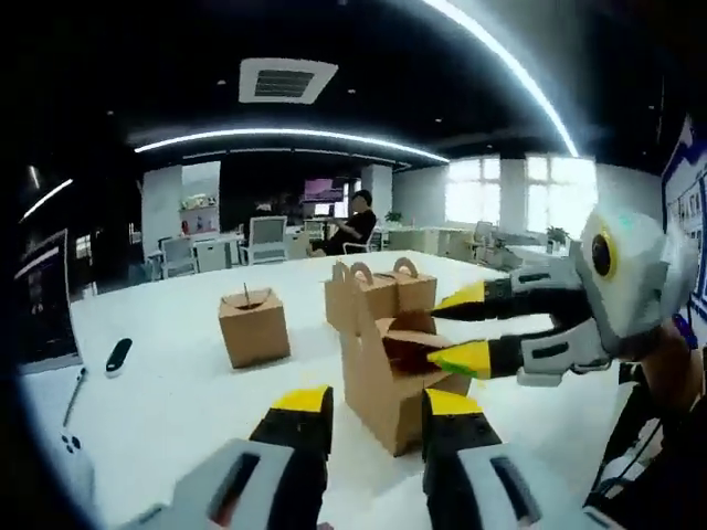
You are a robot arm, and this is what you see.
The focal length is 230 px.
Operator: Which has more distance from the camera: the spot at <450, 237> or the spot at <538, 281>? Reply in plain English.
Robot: Depth comparison of the spot at <538, 281> and the spot at <450, 237>: the farther is the spot at <450, 237>.
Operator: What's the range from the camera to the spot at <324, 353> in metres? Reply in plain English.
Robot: The image puts the spot at <324, 353> at a depth of 0.345 metres.
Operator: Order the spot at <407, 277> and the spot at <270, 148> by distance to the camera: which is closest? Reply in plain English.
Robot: Between the spot at <407, 277> and the spot at <270, 148>, the one more in the foreground is the spot at <407, 277>.
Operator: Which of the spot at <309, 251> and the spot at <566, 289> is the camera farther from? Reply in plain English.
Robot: Between the spot at <309, 251> and the spot at <566, 289>, the greater distance from the camera belongs to the spot at <309, 251>.
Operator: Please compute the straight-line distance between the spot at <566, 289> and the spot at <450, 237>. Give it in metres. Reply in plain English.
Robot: The Euclidean distance from the spot at <566, 289> to the spot at <450, 237> measures 4.904 metres.
